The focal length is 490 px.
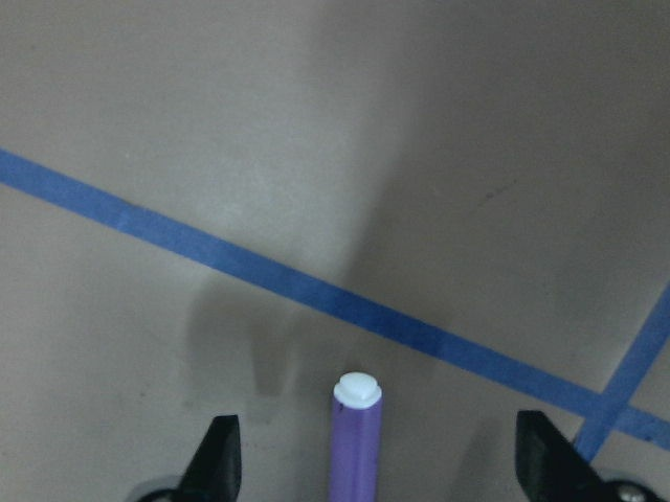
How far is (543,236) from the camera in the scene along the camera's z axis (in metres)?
0.151

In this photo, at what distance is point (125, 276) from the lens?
0.510 feet

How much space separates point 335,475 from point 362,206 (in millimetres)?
91

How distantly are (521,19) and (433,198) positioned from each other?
5.5cm

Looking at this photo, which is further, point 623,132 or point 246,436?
point 246,436

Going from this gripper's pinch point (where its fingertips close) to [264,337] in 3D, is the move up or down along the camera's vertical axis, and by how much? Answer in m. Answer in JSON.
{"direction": "up", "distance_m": 0.030}

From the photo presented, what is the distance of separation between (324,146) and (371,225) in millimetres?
28

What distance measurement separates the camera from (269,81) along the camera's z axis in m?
0.140

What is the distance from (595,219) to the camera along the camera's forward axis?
0.491 ft

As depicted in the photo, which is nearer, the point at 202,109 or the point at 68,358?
the point at 202,109

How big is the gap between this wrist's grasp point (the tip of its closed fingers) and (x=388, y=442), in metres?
0.015

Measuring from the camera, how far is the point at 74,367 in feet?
0.538

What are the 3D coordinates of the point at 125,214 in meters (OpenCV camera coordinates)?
(-0.066, -0.012, 0.150)

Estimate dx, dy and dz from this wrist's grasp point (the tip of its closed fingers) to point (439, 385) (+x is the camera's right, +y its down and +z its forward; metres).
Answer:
(0.022, -0.013, 0.004)

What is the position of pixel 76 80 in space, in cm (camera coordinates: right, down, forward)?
(-7.6, -5.0, 14.0)

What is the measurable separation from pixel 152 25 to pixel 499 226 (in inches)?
4.63

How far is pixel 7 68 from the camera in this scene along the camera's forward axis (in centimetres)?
14.0

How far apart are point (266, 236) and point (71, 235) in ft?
0.201

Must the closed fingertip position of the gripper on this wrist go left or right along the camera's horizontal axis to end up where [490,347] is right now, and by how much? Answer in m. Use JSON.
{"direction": "right", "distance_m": 0.038}

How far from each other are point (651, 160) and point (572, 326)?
0.057 m

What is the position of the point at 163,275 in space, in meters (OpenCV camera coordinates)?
(-0.056, 0.007, 0.155)

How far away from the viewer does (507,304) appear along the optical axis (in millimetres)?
157

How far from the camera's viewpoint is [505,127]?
14.3 cm

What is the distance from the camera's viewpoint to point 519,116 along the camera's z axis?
0.142 metres
